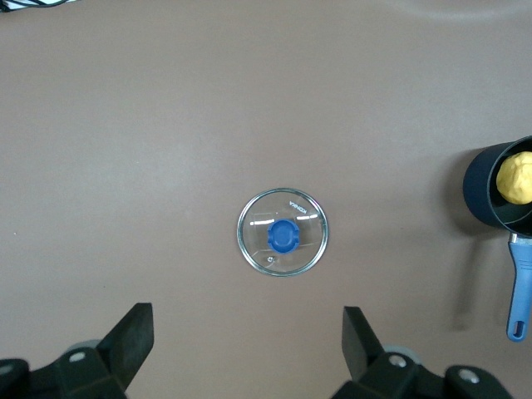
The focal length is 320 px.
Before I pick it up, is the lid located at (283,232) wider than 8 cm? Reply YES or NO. YES
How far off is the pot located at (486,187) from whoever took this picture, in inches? About 20.4 in
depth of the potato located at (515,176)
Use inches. About 20.1 in
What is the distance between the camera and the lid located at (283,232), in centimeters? About 57.4 cm
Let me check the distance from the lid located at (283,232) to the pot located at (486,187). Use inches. About 13.5 in
